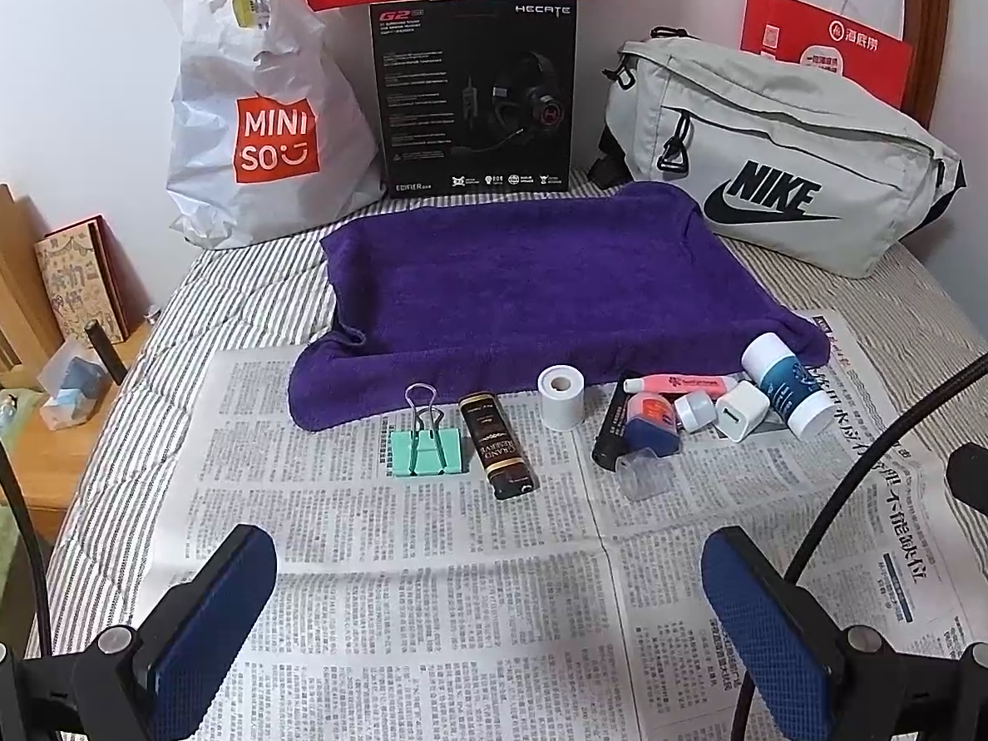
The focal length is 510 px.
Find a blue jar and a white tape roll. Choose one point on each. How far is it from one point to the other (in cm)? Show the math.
Blue jar: at (652, 427), depth ≈ 29.0 cm
White tape roll: at (562, 394), depth ≈ 30.5 cm
Gap in the image plane ≈ 5.5 cm
Depth gap = 30.5 - 29.0 = 1.5 cm
Straight-line distance = √(gap in the image plane² + depth gap²) = √(5.5² + 1.5²) = 5.7 cm
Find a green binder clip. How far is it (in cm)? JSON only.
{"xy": [425, 446], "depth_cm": 30.0}
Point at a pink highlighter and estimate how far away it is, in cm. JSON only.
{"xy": [680, 382], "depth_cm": 32.4}
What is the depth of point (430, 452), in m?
0.30
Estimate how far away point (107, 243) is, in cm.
63.9
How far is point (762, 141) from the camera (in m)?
0.41
